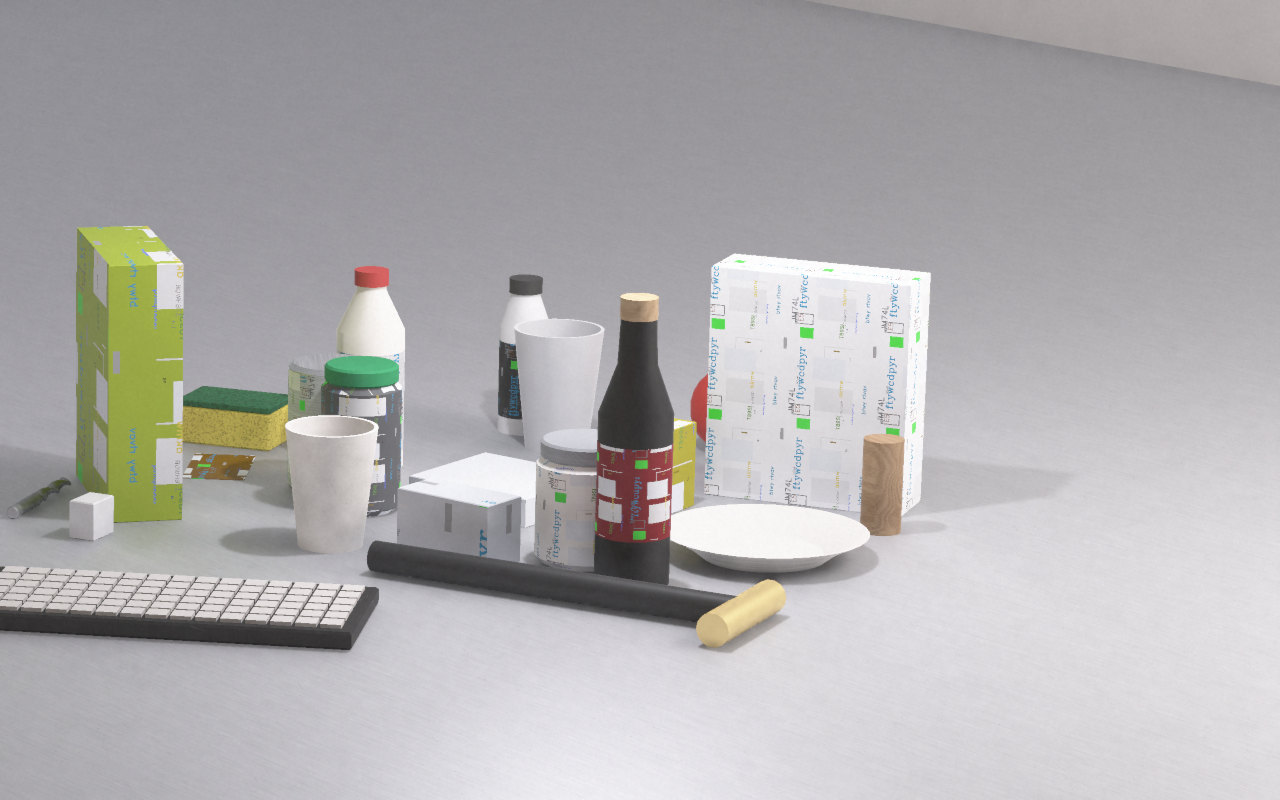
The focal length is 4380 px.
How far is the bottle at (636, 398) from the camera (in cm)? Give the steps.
Real span ≈ 22.7 cm
Opposite edges: (631, 579), (640, 293)
Apparent span = √((640 - 631)² + (579 - 293)²) = 286 px
Depth = focal length × real span / apparent span = 4380 × 22.7 / 286 = 347.6 cm
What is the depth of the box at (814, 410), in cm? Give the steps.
Real span ≈ 20.8 cm
Opposite edges: (810, 506), (821, 262)
Apparent span = √((821 - 810)² + (506 - 262)²) = 244 px
Depth = focal length × real span / apparent span = 4380 × 20.8 / 244 = 373.4 cm
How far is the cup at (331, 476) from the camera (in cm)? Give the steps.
Real span ≈ 11.7 cm
Opposite edges: (331, 415), (331, 552)
Apparent span = 552 - 415 = 137 px
Depth = focal length × real span / apparent span = 4380 × 11.7 / 137 = 374.1 cm
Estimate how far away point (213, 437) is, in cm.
387.3
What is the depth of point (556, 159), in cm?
532.8
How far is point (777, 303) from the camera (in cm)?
369.9
